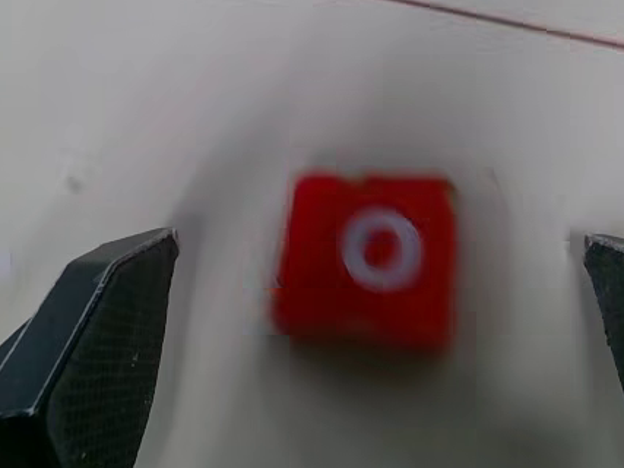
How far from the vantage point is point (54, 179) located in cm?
12.7

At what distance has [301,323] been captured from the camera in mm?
99

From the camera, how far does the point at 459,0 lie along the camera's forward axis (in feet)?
0.447

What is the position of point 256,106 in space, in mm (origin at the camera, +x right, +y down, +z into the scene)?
(-13, -29, 130)

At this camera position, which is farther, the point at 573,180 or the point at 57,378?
the point at 573,180

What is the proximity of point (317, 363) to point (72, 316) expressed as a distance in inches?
1.90

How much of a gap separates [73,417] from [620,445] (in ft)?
0.269

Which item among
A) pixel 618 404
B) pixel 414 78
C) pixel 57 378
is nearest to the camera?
pixel 57 378

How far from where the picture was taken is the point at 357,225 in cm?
10.3

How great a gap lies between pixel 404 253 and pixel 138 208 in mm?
57

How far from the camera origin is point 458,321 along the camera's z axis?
10.3cm

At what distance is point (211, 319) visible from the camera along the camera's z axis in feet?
0.352

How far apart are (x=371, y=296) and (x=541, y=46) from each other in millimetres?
72

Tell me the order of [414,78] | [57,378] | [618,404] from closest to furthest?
[57,378]
[618,404]
[414,78]

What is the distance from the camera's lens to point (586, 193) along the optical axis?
0.363 ft

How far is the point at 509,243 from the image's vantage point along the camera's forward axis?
107mm

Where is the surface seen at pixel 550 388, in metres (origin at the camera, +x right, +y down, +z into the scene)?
(0.039, 0.025, 0.098)

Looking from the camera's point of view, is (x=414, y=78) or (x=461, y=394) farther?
(x=414, y=78)

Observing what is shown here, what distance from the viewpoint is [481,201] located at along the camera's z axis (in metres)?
0.111

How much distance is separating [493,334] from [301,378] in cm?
3.4

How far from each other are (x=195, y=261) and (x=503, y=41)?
8.4 centimetres

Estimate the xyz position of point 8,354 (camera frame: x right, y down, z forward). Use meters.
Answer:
(-0.033, 0.013, 0.061)

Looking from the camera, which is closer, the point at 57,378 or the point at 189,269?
the point at 57,378
